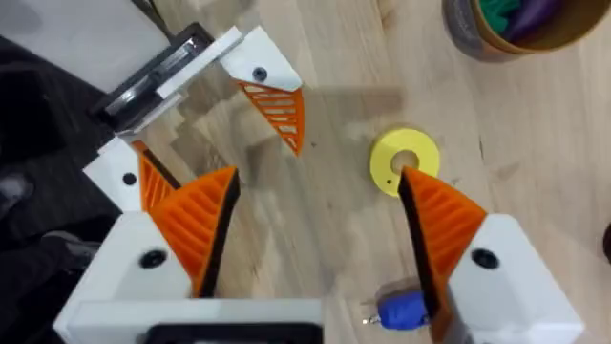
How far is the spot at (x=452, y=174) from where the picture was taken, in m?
Approximately 0.460 m.
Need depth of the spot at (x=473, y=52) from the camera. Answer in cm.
Approximately 43.0 cm.
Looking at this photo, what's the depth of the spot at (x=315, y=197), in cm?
Approximately 46.3 cm.
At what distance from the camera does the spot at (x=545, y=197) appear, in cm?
Approximately 46.8 cm.
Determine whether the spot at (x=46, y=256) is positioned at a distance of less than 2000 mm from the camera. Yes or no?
Yes.
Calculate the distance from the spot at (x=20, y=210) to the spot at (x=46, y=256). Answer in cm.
Approximately 26.6 cm.
